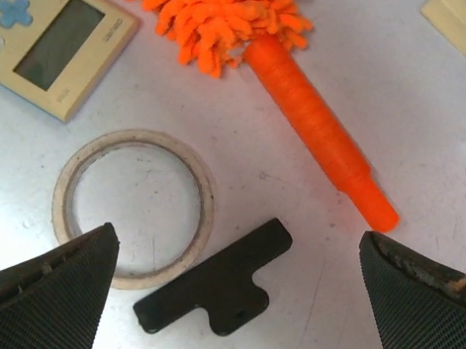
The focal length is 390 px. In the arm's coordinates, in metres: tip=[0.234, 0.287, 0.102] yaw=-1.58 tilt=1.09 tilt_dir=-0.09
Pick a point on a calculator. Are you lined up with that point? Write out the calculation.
Calculator: pixel (27, 24)
Going straight down, the gripper lands at: (217, 249)
Gap right in the picture ≈ -0.116 m
Gap up in the picture ≈ 0.126 m
Picture right, in the arm's axes = (cos(yaw), sin(yaw)) = (cos(-1.58), sin(-1.58)) = (-0.009, -1.000)
Picture up, in the arm's axes = (-sin(yaw), cos(yaw)) = (1.000, -0.009)
Move = gap right × picture right + gap up × picture up = -0.116 × (-0.009, -1.000) + 0.126 × (1.000, -0.009) = (0.127, 0.115) m
New position = tip + move = (0.234, 0.287) + (0.127, 0.115) = (0.361, 0.402) m
Length of the move = √(0.127² + 0.115²) = 0.171 m
Lined up (within 0.02 m)? 0.171 ≥ 0.02, so no
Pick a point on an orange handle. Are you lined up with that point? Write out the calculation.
Orange handle: pixel (306, 110)
Going straight down, the gripper lands at: (217, 249)
Gap right in the picture ≈ 0.047 m
Gap up in the picture ≈ 0.080 m
Picture right, in the arm's axes = (cos(yaw), sin(yaw)) = (cos(-1.58), sin(-1.58)) = (-0.009, -1.000)
Picture up, in the arm's axes = (-sin(yaw), cos(yaw)) = (1.000, -0.009)
Move = gap right × picture right + gap up × picture up = 0.047 × (-0.009, -1.000) + 0.080 × (1.000, -0.009) = (0.080, -0.048) m
New position = tip + move = (0.234, 0.287) + (0.080, -0.048) = (0.314, 0.239) m
Length of the move = √(0.080² + (-0.048)²) = 0.093 m
Lined up (within 0.02 m)? 0.093 ≥ 0.02, so no
